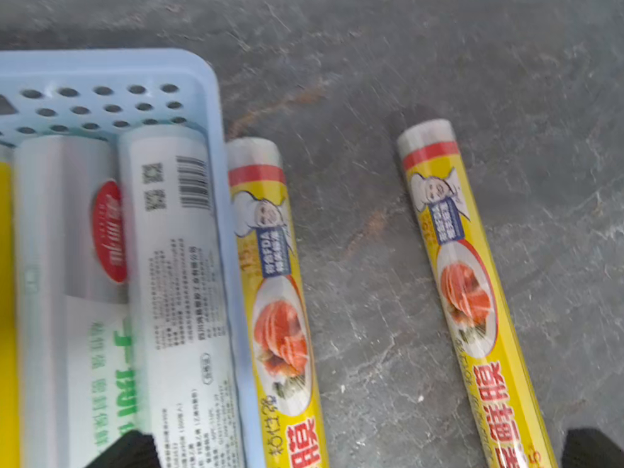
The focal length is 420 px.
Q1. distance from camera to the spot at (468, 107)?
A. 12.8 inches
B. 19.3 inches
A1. A.

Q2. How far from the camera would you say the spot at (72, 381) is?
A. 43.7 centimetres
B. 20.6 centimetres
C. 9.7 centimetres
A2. B.

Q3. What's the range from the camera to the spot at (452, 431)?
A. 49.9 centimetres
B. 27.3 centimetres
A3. B.

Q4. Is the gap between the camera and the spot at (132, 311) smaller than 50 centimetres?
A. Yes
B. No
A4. A.

